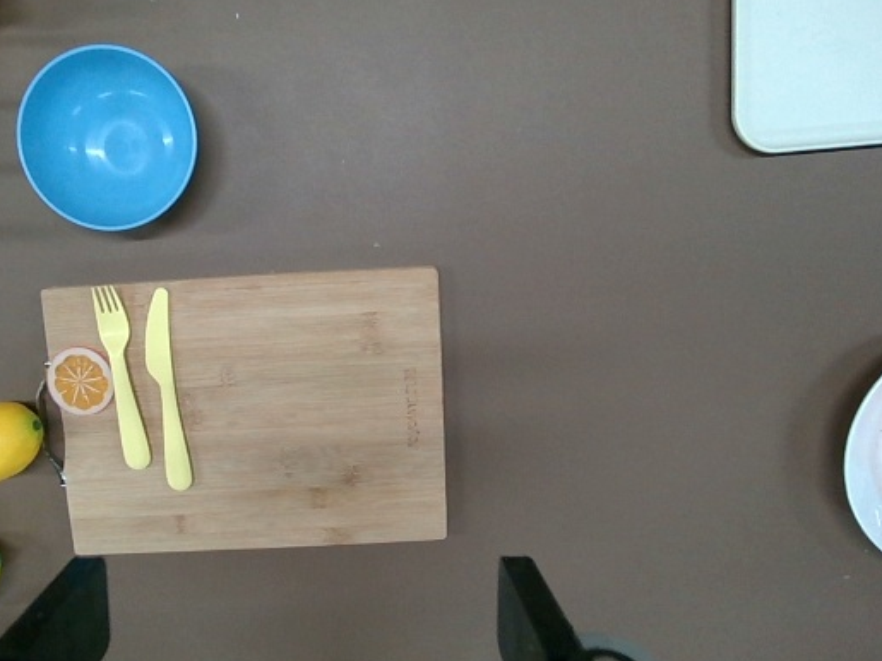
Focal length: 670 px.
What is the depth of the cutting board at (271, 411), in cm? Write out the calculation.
Physical size ≈ 32.4 cm
Opposite edges: (62, 421), (442, 403)
Apparent size = sqrt((442 - 62)^2 + (421 - 403)^2) = 380 px
Depth = focal length * physical size / apparent size = 670 * 32.4 / 380 = 57.1 cm
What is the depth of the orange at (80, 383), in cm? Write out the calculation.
Physical size ≈ 5.7 cm
Opposite edges: (80, 348), (80, 415)
Apparent size = 415 - 348 = 67 px
Depth = focal length * physical size / apparent size = 670 * 5.7 / 67 = 57.0 cm
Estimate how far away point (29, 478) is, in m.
0.587
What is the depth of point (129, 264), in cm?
56.0
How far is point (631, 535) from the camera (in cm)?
58.7
